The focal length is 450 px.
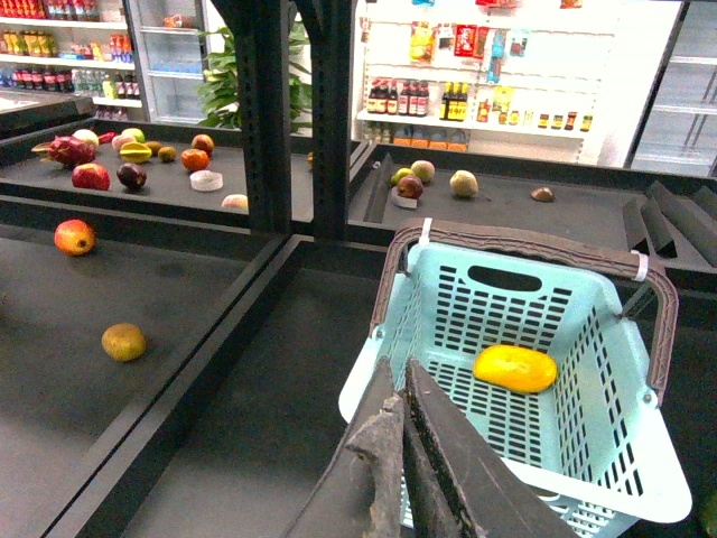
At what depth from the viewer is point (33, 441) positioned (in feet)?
1.852

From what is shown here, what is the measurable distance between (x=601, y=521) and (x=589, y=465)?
117 mm

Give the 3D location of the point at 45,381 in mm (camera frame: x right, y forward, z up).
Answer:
(-466, 660, -158)

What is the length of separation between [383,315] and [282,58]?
0.573m

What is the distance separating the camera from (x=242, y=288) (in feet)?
2.572

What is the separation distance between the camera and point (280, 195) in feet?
3.089

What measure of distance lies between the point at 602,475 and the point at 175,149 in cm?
164.2

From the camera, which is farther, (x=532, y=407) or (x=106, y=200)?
(x=106, y=200)

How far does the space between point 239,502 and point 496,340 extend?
1.400 ft

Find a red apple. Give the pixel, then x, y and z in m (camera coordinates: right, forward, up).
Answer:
(74,235), at (-0.614, 0.961, 0.086)

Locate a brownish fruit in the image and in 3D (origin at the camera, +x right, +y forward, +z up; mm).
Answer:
(123, 341), at (-361, 684, -101)

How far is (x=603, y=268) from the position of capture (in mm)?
423

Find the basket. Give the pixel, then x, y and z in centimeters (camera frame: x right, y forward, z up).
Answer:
(650,482), at (24.2, 36.6, -17.1)

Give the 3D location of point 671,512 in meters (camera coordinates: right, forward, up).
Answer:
(0.236, 0.333, -0.178)

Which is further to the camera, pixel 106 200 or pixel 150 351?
pixel 106 200

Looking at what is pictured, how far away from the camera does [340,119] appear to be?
84.4 centimetres

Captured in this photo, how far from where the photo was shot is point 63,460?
54.1cm

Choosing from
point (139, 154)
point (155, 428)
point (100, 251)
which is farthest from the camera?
point (139, 154)

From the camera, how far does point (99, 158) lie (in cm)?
158.8

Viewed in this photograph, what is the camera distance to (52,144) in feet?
4.708
